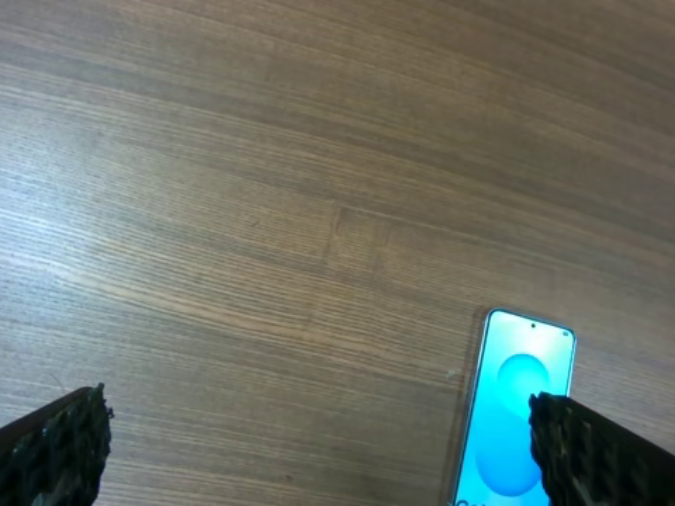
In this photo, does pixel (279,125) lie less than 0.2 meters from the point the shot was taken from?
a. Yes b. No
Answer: b
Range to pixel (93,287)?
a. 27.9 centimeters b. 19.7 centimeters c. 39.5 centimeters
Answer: a
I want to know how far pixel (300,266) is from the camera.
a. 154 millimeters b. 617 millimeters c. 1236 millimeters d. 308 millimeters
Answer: d
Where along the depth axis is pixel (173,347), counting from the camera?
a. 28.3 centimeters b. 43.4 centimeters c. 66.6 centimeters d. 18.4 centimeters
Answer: a
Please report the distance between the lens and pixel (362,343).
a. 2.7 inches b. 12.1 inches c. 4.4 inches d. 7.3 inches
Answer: b
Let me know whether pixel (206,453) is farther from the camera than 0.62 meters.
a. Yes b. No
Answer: b
